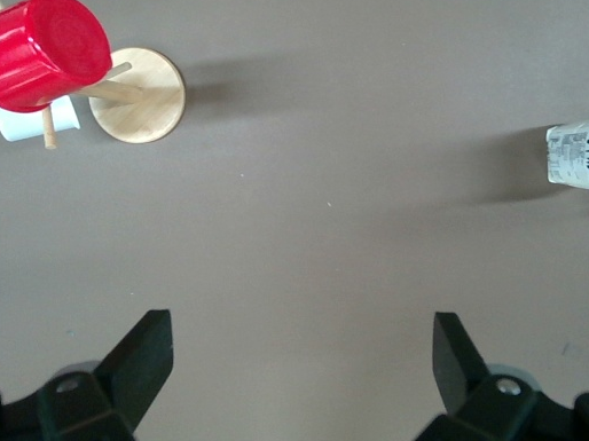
vertical offset of the red cup at x=36, y=50 from the tool axis in the gripper's own frame?
Answer: Up by 5.1 inches
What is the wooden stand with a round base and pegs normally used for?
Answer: It is normally used for hanging and storing cups or mugs.
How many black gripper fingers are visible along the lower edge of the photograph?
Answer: Two black gripper fingers are visible.
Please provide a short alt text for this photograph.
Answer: A robotic gripper faces a grey surface with a red cup on a wooden rack at the upper left and a partly visible printed item at the right.
How far is the red cup at x=36, y=50 beyond where the jaws currently end, along the gripper axis?
Answer: 5.5 inches
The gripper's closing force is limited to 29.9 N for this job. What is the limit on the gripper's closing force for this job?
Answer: The closing force is limited to 29.9 N.
